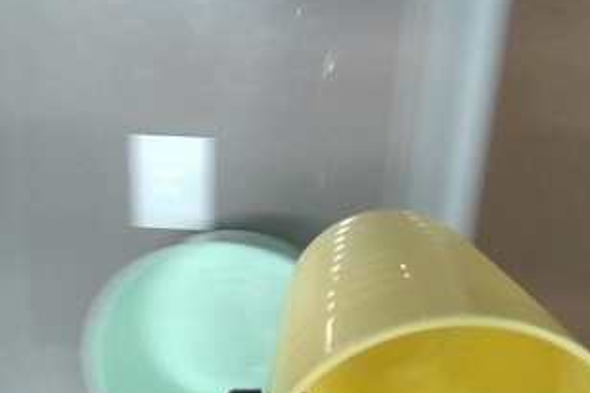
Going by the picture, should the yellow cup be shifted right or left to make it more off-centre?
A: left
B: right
B
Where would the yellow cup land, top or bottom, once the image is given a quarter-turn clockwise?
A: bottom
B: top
A
